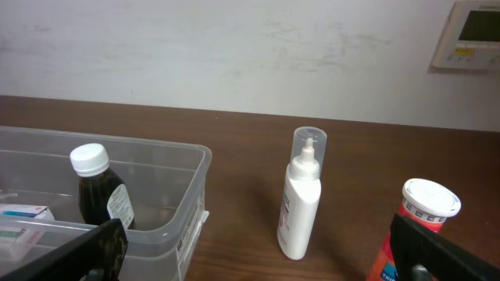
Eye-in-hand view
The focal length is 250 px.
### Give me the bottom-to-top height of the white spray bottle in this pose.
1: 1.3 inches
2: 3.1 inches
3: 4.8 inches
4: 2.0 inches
3

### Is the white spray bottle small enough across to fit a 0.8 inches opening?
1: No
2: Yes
1

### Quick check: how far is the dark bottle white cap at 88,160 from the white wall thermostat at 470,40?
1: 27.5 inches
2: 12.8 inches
1

